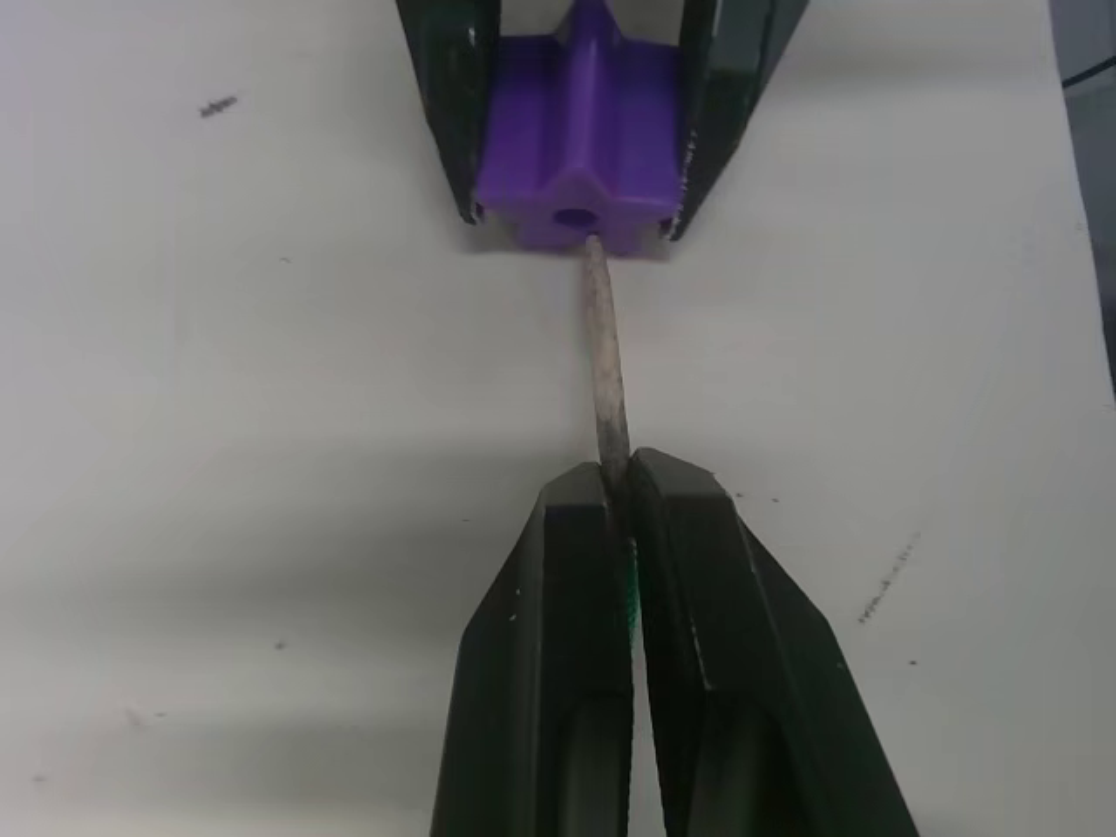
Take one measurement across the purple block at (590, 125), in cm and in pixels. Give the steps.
True size ≈ 2.9 cm
Opposite edges: (488, 121), (676, 129)
Size in pixels = √((676 − 488)² + (129 − 121)²) = 188 px
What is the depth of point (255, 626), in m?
0.111
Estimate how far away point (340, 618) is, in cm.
11.1
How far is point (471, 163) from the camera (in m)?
0.104
